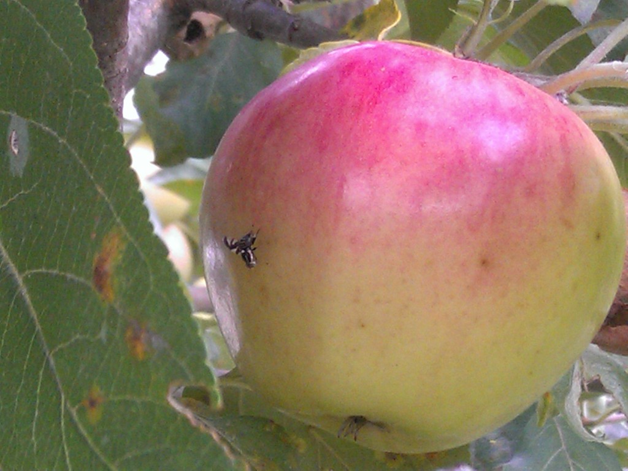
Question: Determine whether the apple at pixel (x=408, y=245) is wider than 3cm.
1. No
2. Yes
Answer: 2. Yes

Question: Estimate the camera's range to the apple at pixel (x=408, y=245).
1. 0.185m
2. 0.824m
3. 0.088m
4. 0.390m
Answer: 1. 0.185m

